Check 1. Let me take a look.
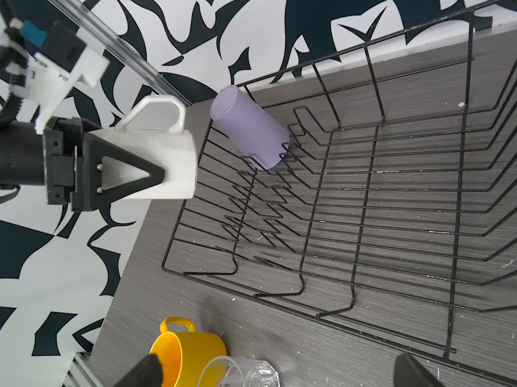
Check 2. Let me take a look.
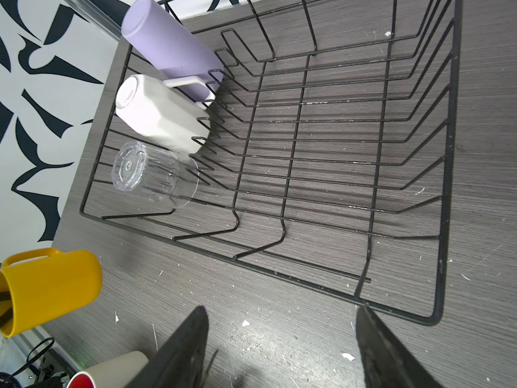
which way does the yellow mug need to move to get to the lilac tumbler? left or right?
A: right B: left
A: right
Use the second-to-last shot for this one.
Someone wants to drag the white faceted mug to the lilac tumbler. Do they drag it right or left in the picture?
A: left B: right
B: right
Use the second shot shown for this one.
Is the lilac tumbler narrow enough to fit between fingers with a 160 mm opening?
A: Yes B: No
A: Yes
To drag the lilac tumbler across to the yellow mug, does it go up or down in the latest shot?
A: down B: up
A: down
